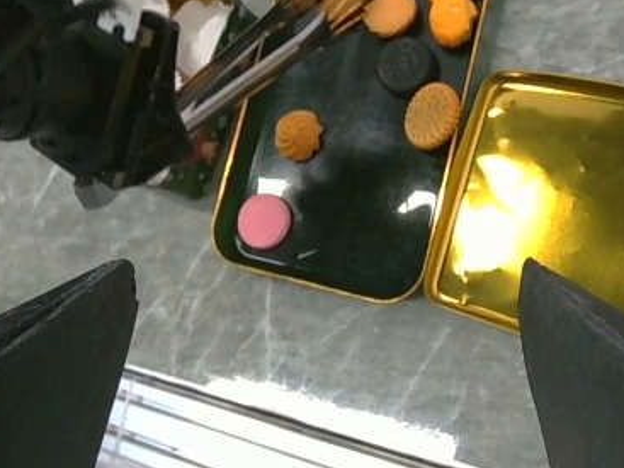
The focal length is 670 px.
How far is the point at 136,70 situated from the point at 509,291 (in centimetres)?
27.6

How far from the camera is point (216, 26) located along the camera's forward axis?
558 millimetres

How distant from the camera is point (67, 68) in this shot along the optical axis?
1.087 feet

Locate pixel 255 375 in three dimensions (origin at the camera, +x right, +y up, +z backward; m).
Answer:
(-0.043, -0.109, -0.529)

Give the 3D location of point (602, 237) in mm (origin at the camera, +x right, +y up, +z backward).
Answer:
(191, -2, -429)

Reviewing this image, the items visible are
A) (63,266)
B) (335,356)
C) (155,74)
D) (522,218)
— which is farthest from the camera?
(63,266)

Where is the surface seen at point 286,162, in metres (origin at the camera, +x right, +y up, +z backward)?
(-0.020, 0.058, -0.543)

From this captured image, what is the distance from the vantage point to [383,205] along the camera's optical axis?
50.0cm

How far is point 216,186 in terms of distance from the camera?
575mm

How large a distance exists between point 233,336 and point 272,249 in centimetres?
7.6

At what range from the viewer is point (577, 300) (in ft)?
0.374

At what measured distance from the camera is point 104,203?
0.407 meters

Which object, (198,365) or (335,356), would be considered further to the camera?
(198,365)

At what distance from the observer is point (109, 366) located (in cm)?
13.7

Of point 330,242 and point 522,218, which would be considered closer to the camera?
point 522,218

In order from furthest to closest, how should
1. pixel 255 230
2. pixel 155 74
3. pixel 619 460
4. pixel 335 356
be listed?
pixel 255 230 → pixel 335 356 → pixel 155 74 → pixel 619 460

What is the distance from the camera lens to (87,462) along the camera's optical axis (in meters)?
0.128

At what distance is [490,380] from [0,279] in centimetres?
48.0

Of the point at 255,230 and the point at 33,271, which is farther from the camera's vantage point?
the point at 33,271

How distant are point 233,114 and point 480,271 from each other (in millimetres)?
252

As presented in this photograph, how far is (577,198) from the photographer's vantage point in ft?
1.445

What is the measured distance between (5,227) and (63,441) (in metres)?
0.621

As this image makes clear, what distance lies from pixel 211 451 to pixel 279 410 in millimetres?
67
